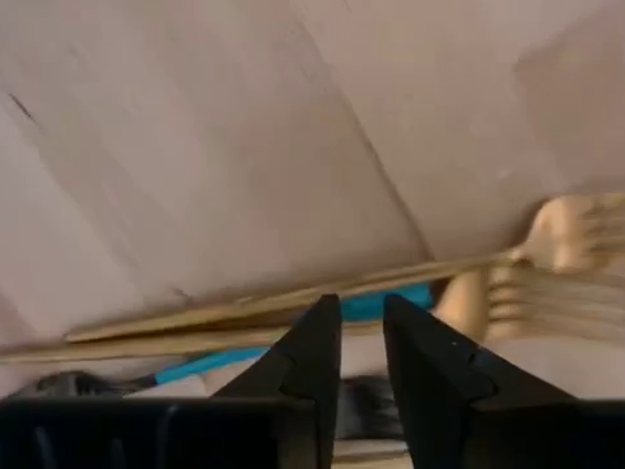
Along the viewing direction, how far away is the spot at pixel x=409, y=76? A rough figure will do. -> 12 cm, roughly.
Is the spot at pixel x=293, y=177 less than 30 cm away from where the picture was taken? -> Yes
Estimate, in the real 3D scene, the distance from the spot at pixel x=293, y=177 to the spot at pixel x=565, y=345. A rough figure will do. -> Estimated: 11 cm.
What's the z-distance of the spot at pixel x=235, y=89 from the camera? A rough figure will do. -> Estimated at 12 cm.
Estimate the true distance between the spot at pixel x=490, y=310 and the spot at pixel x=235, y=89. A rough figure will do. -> Somewhere around 10 cm.
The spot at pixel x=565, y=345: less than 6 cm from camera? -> No
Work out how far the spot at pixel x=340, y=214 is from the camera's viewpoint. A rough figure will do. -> The camera is 13 cm from the spot at pixel x=340, y=214.
